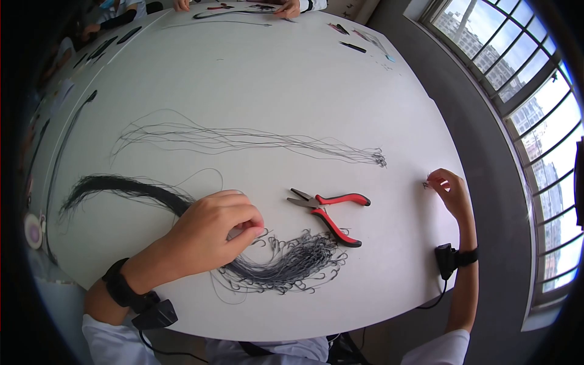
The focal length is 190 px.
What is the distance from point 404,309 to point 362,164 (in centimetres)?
27.0

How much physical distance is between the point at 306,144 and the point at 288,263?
0.583 feet

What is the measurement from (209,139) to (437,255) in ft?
1.502

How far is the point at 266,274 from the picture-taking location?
20.4cm

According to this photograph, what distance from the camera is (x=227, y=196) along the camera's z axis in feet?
0.632

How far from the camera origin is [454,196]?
0.877 ft

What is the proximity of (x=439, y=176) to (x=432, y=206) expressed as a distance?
0.214 feet

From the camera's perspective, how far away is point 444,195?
0.289 m

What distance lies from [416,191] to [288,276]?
0.288 meters

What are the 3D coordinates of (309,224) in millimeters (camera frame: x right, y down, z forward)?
(7, 53, 245)

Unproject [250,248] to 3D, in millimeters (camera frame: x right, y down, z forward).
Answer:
(-67, 79, 215)

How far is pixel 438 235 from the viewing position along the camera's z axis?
30.5cm

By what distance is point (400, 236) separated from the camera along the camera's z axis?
0.278 m

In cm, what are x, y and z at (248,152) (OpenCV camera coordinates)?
(-8.0, -4.5, 25.6)

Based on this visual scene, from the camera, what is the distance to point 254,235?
19.8 cm

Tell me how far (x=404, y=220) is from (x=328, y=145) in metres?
0.188

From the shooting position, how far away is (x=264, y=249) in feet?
0.719

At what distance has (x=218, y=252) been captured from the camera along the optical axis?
0.155m
